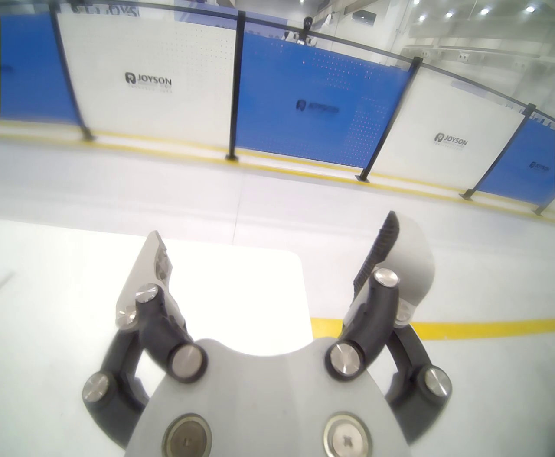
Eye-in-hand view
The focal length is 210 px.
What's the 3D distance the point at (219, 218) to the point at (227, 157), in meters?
0.902
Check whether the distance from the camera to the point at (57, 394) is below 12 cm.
no
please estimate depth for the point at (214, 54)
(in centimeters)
160.8
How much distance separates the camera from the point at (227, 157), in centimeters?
210.2
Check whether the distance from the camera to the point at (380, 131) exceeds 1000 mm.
yes
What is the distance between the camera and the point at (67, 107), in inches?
74.0
